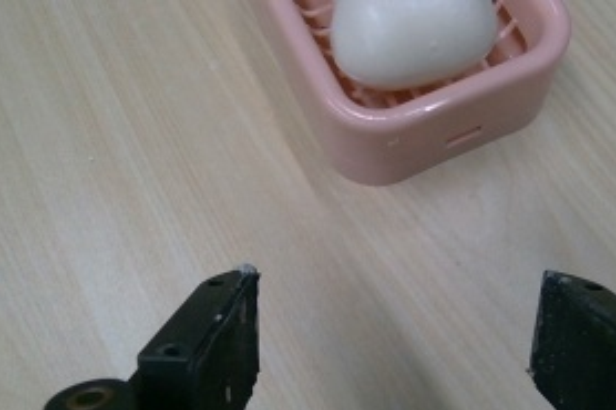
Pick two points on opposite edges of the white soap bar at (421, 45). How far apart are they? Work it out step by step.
Actual span ≈ 4.8 cm
Edge pixels: (333, 45), (493, 45)
Span in the image = 493 - 333 = 160 px
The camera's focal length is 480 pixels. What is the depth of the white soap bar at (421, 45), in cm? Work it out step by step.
Depth = focal length · actual span / span in the image = 480 · 4.8 / 160 = 14.4 cm
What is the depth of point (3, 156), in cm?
18.5
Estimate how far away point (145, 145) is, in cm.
18.2
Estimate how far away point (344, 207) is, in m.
0.170
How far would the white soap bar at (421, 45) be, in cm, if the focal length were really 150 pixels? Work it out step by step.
Depth = focal length · actual span / span in the image = 150 · 4.8 / 160 = 4.5 cm
